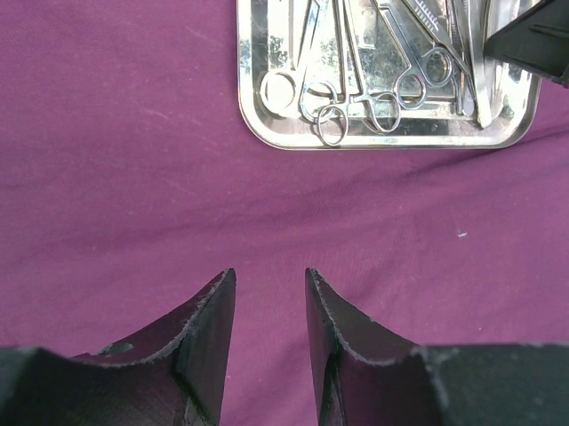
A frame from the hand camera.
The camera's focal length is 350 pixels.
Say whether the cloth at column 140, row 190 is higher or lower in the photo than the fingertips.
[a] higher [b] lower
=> [a] higher
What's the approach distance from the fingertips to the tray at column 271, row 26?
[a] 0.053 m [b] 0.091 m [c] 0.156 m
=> [c] 0.156 m
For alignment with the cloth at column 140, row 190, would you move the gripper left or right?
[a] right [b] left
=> [b] left
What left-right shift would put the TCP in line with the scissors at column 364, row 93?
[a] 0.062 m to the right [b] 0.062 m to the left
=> [a] 0.062 m to the right
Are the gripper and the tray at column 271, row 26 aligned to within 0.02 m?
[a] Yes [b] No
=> [b] No
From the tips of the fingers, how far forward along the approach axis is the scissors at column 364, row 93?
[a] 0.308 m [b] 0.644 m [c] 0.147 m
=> [c] 0.147 m
